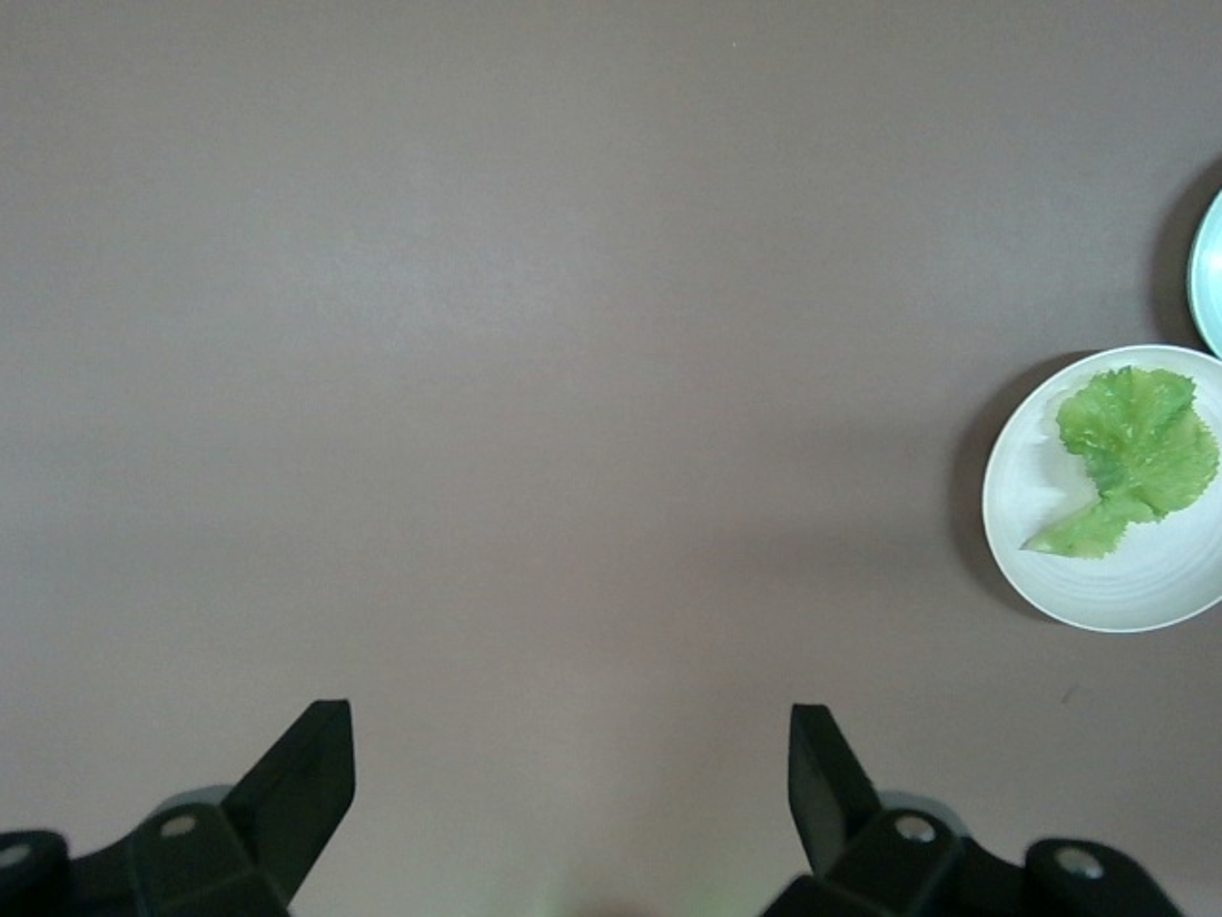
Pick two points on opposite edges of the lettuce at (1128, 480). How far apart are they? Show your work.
Physical span ≈ 14.3 cm
Endpoints: (1114, 551), (1152, 370)
Span in pixels = √((1152 − 1114)² + (551 − 370)²) = 185 px
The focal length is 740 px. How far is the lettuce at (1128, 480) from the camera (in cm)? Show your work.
Depth = focal length × physical span / span in pixels = 740 × 14.3 / 185 = 57.2 cm
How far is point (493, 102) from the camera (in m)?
0.571
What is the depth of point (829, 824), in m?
0.120
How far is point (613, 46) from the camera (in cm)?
55.9
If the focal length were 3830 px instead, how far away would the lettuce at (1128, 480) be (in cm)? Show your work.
Depth = focal length × physical span / span in pixels = 3830 × 14.3 / 185 = 296.0 cm
